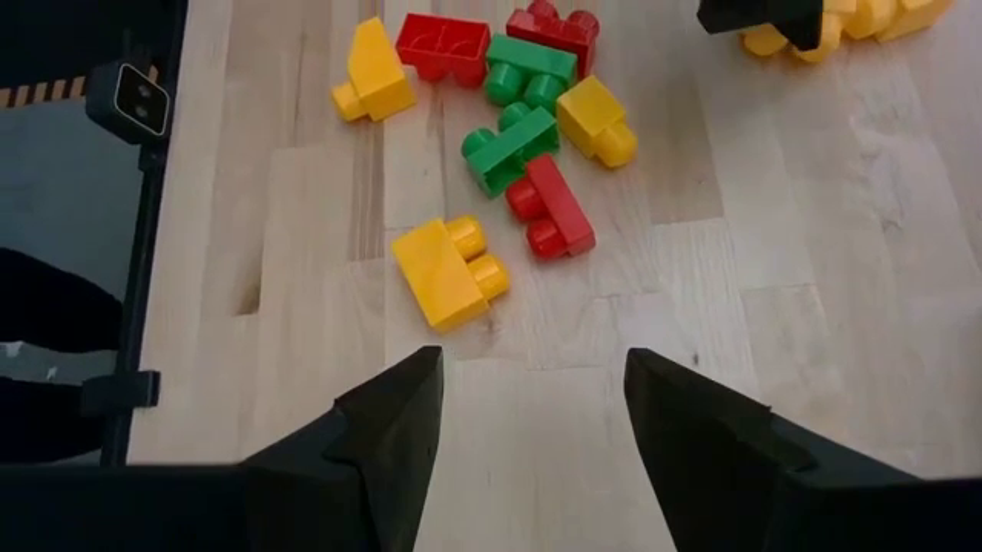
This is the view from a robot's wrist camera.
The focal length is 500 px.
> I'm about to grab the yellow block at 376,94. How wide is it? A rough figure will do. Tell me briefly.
The estimated width of the yellow block at 376,94 is 5 cm.
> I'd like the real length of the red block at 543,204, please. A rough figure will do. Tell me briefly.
Tip to tip, the red block at 543,204 measures about 6 cm.
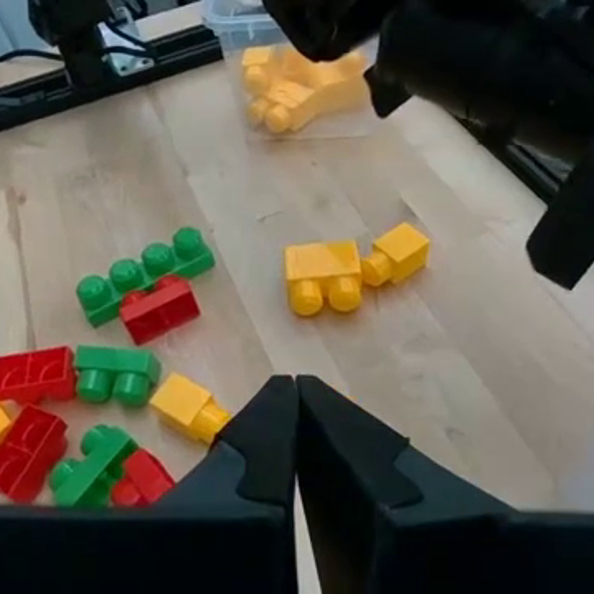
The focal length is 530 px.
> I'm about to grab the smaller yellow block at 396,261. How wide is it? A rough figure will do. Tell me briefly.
The estimated width of the smaller yellow block at 396,261 is 4 cm.
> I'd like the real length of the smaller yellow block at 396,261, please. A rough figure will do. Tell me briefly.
Tip to tip, the smaller yellow block at 396,261 measures about 6 cm.
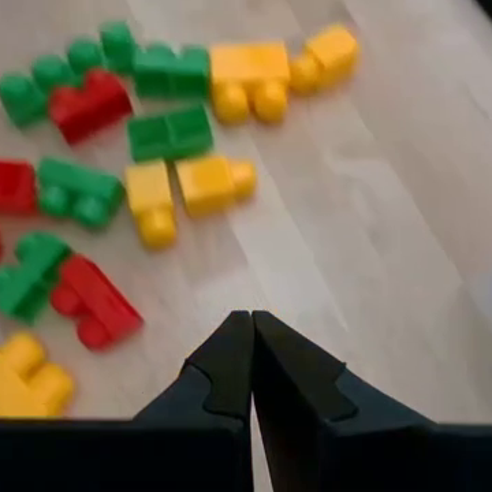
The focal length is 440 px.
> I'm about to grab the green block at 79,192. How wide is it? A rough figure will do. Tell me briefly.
The estimated width of the green block at 79,192 is 4 cm.
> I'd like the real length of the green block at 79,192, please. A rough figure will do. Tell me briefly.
Tip to tip, the green block at 79,192 measures about 6 cm.
